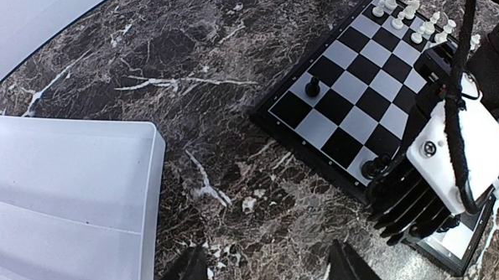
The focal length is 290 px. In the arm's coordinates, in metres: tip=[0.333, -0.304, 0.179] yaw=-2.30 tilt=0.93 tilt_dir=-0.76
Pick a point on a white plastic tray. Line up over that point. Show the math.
White plastic tray: pixel (80, 179)
Spot straight below the gripper: (260, 256)
Error right in the picture ~ -0.193 m
Error up in the picture ~ 0.063 m
Picture right, in the arm's axes = (cos(yaw), sin(yaw)) = (cos(-2.30), sin(-2.30)) = (-0.666, -0.746)
Picture up, in the arm's axes = (-sin(yaw), cos(yaw)) = (0.746, -0.666)
Move = error right * picture right + error up * picture up = -0.193 * (-0.666, -0.746) + 0.063 * (0.746, -0.666) = (0.176, 0.102) m
Target = tip + move = (0.333, -0.304) + (0.176, 0.102) = (0.509, -0.202) m
Length of the move = sqrt(0.176**2 + 0.102**2) = 0.203 m
Lined up already (within 0.02 m)? 0.203 >= 0.02, so no
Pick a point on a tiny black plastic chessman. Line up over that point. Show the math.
Tiny black plastic chessman: pixel (312, 87)
Spot straight below the gripper: (260, 256)
Error right in the picture ~ 0.053 m
Error up in the picture ~ 0.159 m
Picture right, in the arm's axes = (cos(yaw), sin(yaw)) = (cos(-2.30), sin(-2.30)) = (-0.666, -0.746)
Picture up, in the arm's axes = (-sin(yaw), cos(yaw)) = (0.746, -0.666)
Move = error right * picture right + error up * picture up = 0.053 * (-0.666, -0.746) + 0.159 * (0.746, -0.666) = (0.083, -0.145) m
Target = tip + move = (0.333, -0.304) + (0.083, -0.145) = (0.416, -0.449) m
Length of the move = sqrt(0.083**2 + (-0.145)**2) = 0.167 m
Lined up already (within 0.02 m)? 0.167 >= 0.02, so no
